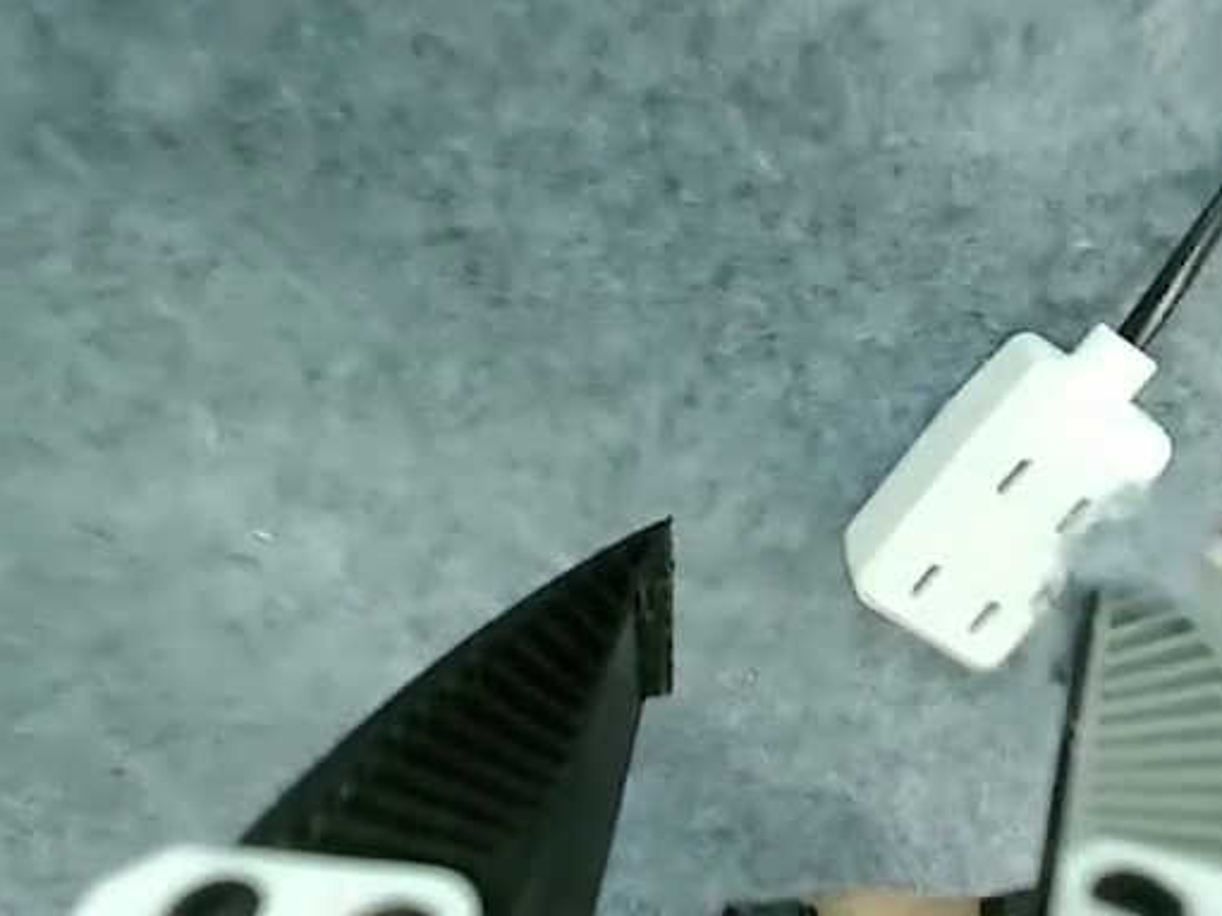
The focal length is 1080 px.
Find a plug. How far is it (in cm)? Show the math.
Position in the image: (1043, 441)
Edge pixels: (900, 625), (1129, 346)
Apparent span = sqrt((1129 - 900)**2 + (625 - 346)**2) = 361 px
Actual span ~ 5.6 cm
Distance = focal length * actual span / apparent span = 1080 * 5.6 / 361 = 16.8 cm
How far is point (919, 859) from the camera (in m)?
0.215
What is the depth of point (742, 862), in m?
0.220
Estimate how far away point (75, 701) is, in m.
0.212
